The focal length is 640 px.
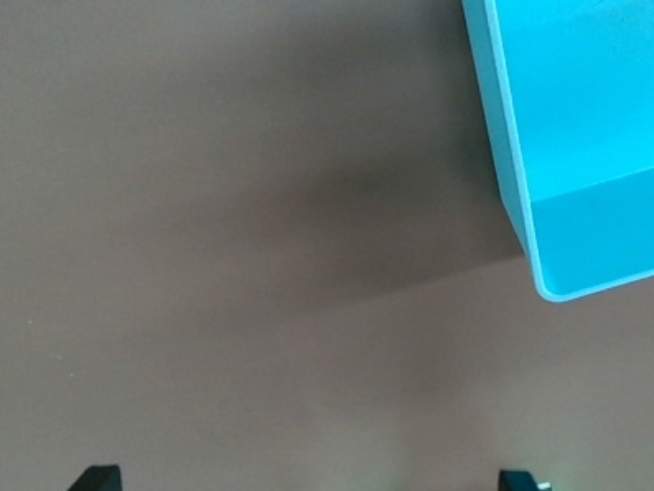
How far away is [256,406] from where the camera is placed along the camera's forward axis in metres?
0.49

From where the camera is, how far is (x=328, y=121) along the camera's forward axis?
1.281 ft

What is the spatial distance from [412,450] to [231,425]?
14.9cm

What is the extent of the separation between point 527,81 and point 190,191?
22.0 cm

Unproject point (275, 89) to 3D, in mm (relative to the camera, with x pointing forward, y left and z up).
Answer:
(381, 30, 92)

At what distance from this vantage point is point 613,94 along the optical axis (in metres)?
0.39

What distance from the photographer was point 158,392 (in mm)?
484

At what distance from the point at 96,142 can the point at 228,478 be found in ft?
0.97

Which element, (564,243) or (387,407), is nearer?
(564,243)

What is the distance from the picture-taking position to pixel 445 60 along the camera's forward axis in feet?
1.23

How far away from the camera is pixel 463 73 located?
1.243ft

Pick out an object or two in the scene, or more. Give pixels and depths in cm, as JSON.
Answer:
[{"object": "turquoise bin", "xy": [511, 170], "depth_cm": 31.7}]

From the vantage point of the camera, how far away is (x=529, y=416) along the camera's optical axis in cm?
50.7

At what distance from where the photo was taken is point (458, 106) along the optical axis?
15.27 inches

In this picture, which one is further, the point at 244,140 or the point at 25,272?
the point at 25,272

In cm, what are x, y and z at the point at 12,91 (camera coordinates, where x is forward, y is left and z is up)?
(37.8, 18.2, 8.9)

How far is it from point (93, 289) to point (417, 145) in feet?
0.78

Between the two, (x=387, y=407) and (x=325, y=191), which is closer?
(x=325, y=191)
